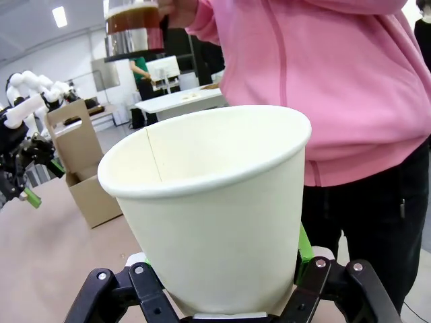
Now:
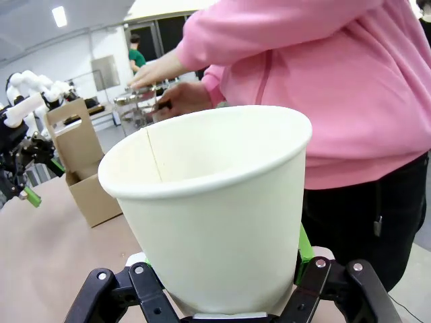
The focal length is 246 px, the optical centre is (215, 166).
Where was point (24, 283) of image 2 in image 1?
[24, 284]
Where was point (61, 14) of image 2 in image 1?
[61, 14]
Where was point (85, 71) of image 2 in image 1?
[85, 72]
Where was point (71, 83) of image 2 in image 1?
[70, 84]
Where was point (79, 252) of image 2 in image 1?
[80, 253]
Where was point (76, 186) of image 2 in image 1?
[76, 187]
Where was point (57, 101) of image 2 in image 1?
[57, 101]
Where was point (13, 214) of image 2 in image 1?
[13, 215]
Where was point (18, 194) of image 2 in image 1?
[18, 195]
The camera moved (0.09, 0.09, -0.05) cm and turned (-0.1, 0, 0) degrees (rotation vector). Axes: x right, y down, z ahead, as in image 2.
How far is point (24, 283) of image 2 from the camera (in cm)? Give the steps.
Same point in image 1: (24, 284)
Lens distortion: too large to triangulate
Estimated depth ~ 28.7 cm
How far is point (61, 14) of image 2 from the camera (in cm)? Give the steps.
Same point in image 1: (61, 14)
Lens distortion: too large to triangulate
Estimated depth ~ 304.4 cm
